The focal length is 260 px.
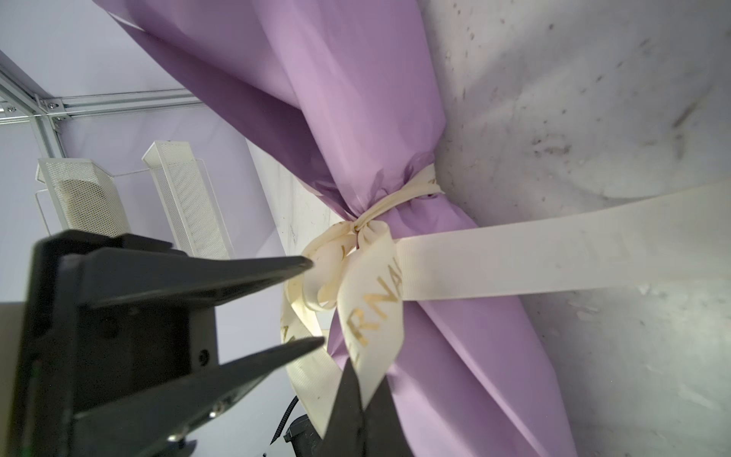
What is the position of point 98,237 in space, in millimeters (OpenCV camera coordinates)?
(-121, 7, 118)

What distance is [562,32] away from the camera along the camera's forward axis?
92 millimetres

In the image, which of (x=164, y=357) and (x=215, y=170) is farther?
(x=215, y=170)

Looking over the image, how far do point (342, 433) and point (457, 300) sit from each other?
66 mm

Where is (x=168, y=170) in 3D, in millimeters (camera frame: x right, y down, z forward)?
(-394, -98, 528)

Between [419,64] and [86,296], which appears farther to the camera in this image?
[419,64]

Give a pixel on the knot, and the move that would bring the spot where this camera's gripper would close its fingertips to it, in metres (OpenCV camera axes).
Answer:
(358,227), offset (0.000, -0.047, 0.041)

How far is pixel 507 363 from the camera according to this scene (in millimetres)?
101

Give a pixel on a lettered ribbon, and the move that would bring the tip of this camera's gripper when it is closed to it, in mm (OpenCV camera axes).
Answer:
[376,301], offset (6, -28, -16)

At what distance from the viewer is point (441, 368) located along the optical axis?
0.347 feet

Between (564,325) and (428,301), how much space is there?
0.07m

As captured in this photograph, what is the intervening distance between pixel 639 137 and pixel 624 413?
109 millimetres

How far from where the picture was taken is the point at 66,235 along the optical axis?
4.22 inches

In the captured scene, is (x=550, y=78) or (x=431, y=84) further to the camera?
(x=431, y=84)

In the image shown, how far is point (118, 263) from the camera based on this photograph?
0.10 meters

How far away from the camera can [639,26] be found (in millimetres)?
77

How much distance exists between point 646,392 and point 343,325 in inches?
5.00

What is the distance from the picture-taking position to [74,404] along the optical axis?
8.5 cm

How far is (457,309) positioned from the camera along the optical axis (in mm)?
106
